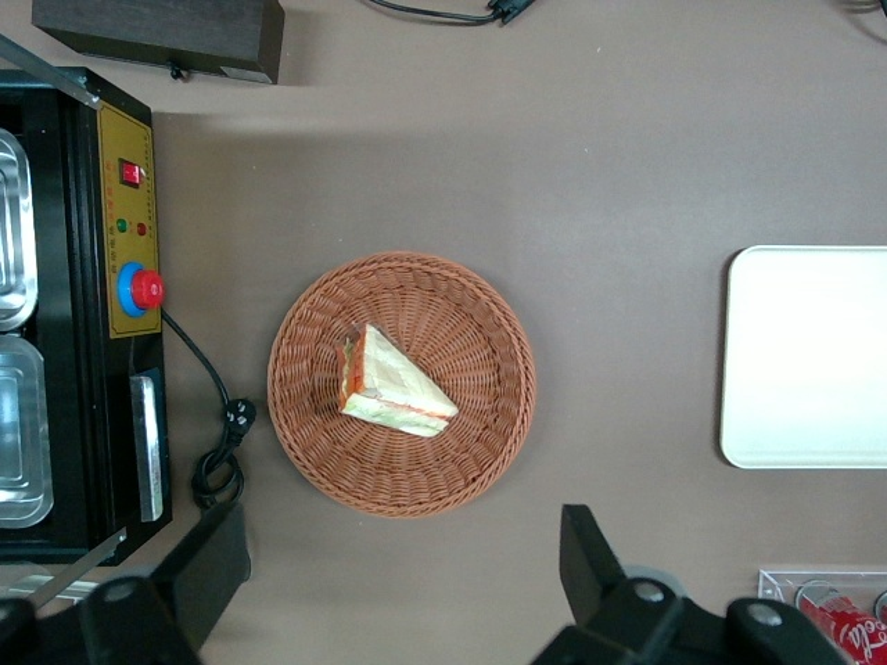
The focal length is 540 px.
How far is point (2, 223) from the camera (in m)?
0.51
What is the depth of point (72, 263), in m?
0.50
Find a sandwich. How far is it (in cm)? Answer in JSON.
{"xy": [392, 384], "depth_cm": 53.3}
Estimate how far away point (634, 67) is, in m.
0.61
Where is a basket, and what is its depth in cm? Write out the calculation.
Location: (484, 416)
Edge pixels: (268, 385), (534, 385)
Size in the image = 534 - 268 = 266 px
True size ~ 28.9 cm
Depth = focal length * true size / size in the image = 540 * 28.9 / 266 = 58.7 cm
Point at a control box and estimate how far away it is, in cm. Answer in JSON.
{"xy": [83, 304], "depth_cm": 50.4}
